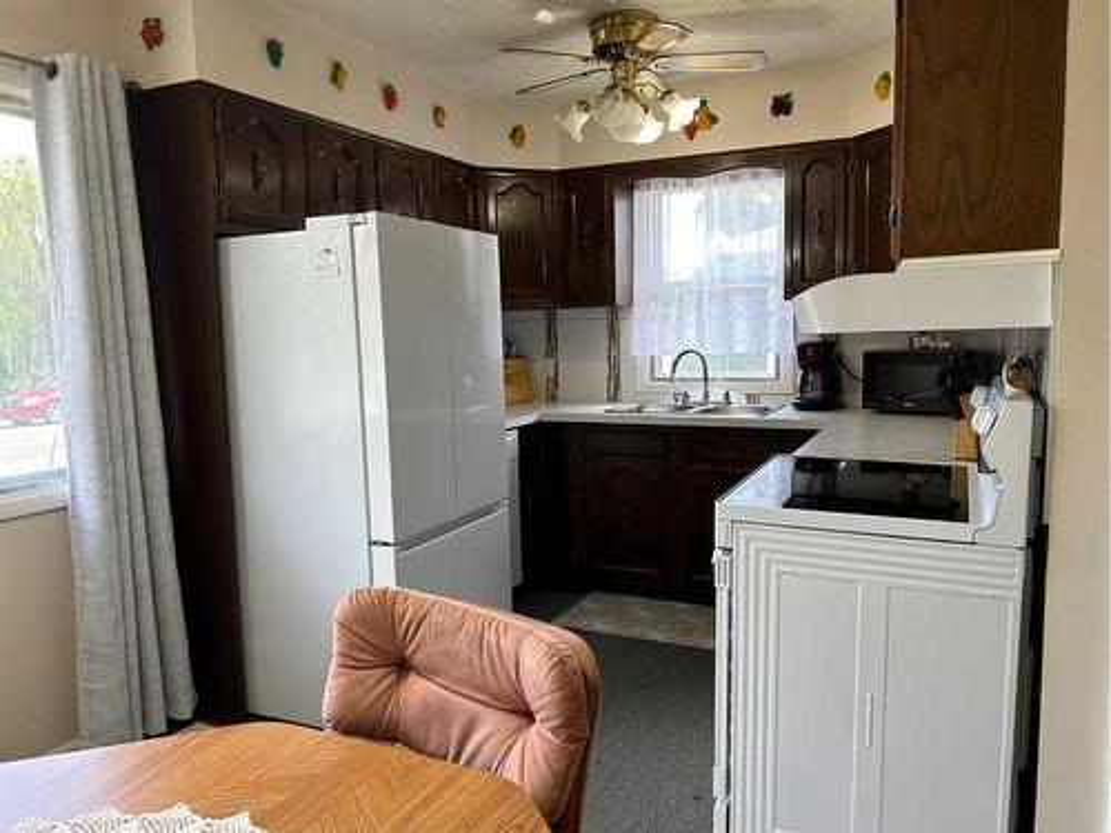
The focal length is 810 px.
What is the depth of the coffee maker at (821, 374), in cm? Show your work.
Edge pixels: (819, 339), (819, 410)
Actual size ≈ 32.1 cm
Size in pixels = 410 − 339 = 71 px
Distance = focal length × actual size / size in pixels = 810 × 32.1 / 71 = 366.2 cm
